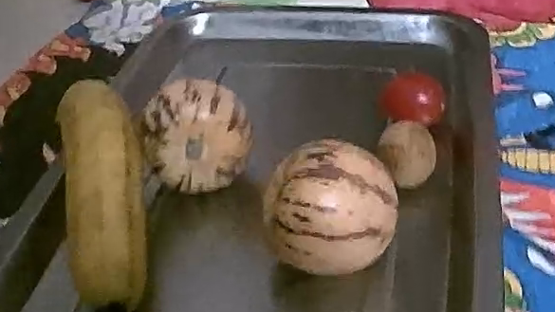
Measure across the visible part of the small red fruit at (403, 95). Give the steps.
Actual size ~ 3.2 cm
Edge pixels: (381, 93), (445, 101)
Size in pixels = sqrt((445 - 381)**2 + (101 - 93)**2) = 64 px
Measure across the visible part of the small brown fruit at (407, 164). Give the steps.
Actual size ~ 3.0 cm
Edge pixels: (407, 122), (407, 190)
Size in pixels = 190 - 122 = 68 px
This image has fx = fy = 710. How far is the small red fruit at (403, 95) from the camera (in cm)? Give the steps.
Depth = focal length * actual size / size in pixels = 710 * 3.2 / 64 = 35.5 cm
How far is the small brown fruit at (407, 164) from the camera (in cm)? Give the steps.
Depth = focal length * actual size / size in pixels = 710 * 3.0 / 68 = 31.3 cm
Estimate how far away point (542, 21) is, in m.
0.44
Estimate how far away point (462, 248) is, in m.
0.28
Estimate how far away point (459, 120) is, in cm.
34.9
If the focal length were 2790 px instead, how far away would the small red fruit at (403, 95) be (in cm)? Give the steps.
Depth = focal length * actual size / size in pixels = 2790 * 3.2 / 64 = 139.5 cm
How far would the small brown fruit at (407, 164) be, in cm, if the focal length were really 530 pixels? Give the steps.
Depth = focal length * actual size / size in pixels = 530 * 3.0 / 68 = 23.4 cm
